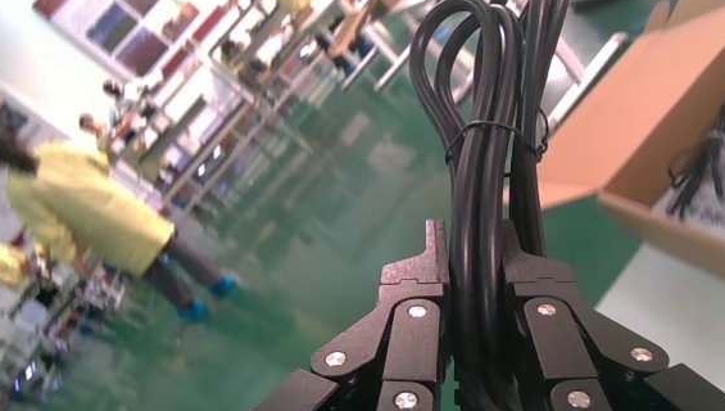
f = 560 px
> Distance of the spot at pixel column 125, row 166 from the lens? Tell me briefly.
Looks like 20.2 feet.
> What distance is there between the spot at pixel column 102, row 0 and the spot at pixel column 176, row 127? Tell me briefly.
Estimated: 5.2 feet.
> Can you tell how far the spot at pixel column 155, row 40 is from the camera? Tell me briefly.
21.6 feet or so.
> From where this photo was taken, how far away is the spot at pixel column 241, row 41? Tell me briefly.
Maybe 19.6 feet.
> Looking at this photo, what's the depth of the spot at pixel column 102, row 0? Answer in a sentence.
It's roughly 21.0 feet from the lens.
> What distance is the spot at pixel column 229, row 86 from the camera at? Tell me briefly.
Close to 20.3 feet.
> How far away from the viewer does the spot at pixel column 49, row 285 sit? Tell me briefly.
Roughly 19.2 feet.
